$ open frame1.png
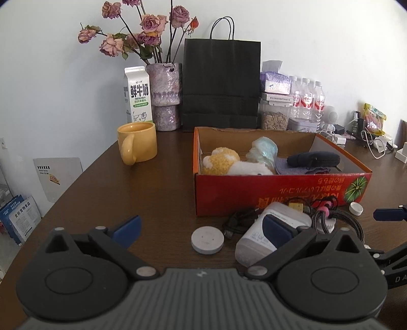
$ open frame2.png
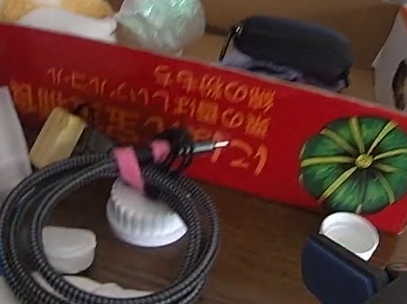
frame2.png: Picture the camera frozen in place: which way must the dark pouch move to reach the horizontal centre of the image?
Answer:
Left
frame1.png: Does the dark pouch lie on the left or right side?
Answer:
Right
